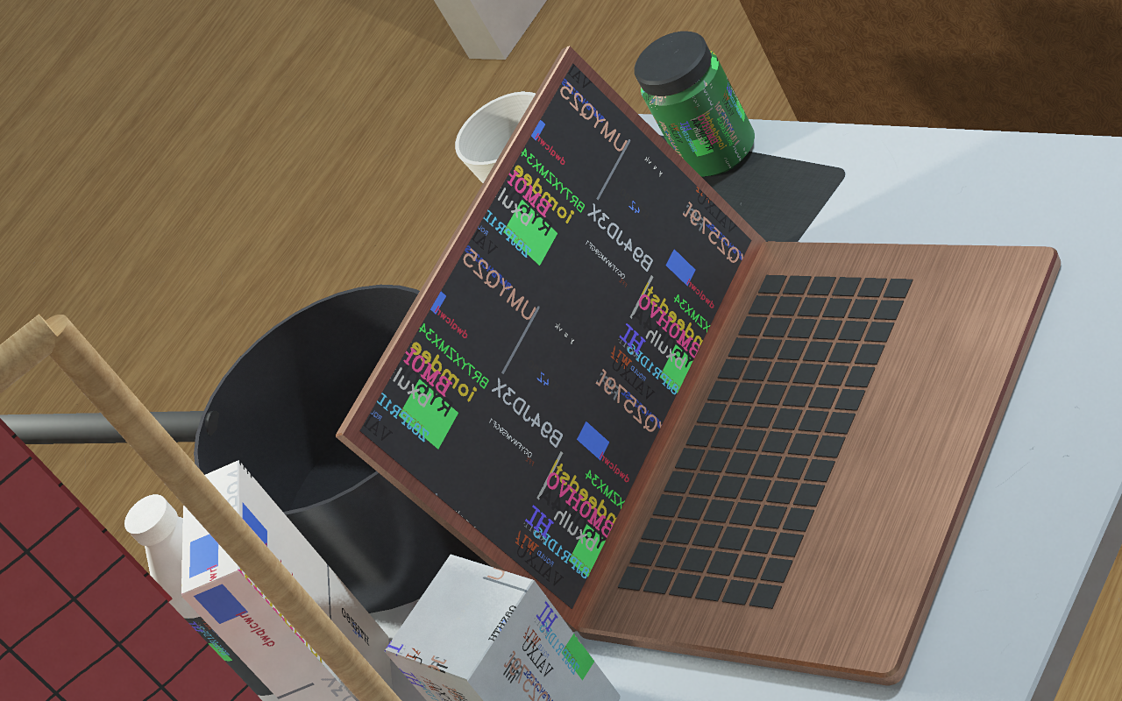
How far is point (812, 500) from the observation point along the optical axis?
1274 millimetres

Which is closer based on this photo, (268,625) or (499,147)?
(268,625)

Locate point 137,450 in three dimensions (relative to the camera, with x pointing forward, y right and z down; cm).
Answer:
(97.5, -20.0, 4.7)

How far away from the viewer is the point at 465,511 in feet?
4.111

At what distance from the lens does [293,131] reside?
3.461 metres

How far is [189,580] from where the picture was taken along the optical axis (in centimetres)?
119.5

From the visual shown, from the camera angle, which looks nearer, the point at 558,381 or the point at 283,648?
the point at 283,648

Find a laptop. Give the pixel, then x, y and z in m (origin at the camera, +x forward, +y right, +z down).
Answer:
(696, 400), at (1.377, 0.090, 0.034)

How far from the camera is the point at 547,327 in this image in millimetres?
1319

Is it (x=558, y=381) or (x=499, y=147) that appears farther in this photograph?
(x=499, y=147)

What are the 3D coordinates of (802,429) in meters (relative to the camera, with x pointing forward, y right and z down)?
(1.317, 0.154, 0.051)

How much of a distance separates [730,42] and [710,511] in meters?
1.884

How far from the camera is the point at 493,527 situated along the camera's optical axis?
1264 mm

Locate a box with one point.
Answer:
[493, 641]

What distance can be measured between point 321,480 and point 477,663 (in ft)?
1.253

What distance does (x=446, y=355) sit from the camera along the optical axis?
4.155 ft

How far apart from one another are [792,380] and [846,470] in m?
0.094

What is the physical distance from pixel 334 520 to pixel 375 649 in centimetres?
9.1

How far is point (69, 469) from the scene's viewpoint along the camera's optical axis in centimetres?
310.0
